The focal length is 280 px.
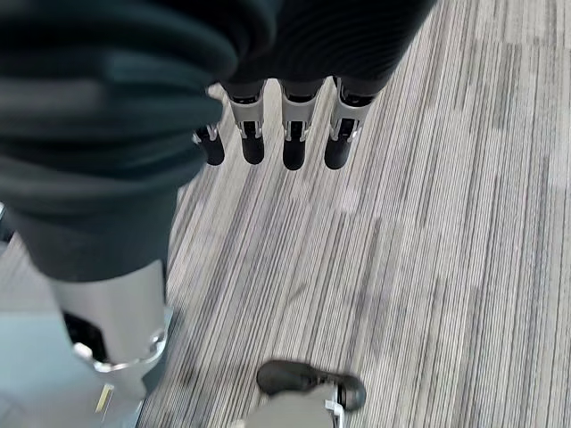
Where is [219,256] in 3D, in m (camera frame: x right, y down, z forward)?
(-0.110, 0.063, 0.578)

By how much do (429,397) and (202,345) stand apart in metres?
0.403

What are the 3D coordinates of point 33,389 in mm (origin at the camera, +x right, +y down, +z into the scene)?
(-232, 159, 270)

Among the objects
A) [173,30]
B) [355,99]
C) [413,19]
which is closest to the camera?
[173,30]

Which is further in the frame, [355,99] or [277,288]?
[277,288]

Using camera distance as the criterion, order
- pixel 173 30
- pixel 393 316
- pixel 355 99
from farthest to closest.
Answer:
1. pixel 393 316
2. pixel 355 99
3. pixel 173 30

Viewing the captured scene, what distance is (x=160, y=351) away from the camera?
0.082m

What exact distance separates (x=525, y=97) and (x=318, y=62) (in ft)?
2.423

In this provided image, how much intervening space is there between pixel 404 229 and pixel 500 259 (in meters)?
0.165

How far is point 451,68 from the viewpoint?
2.009 feet

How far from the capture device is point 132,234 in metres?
0.051

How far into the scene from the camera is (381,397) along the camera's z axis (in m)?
0.474

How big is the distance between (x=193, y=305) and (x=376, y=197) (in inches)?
16.70

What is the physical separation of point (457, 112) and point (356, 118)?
1.934 feet

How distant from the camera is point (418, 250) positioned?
1.720 feet

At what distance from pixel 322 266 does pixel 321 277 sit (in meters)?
0.022

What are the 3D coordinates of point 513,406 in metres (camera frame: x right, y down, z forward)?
(0.382, 0.286, 0.437)

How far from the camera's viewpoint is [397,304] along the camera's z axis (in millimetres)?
506

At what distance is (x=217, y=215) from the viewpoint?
60.5 cm

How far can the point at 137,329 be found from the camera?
6.3 cm

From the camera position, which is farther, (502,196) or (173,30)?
(502,196)

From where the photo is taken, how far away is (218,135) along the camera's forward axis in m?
0.144
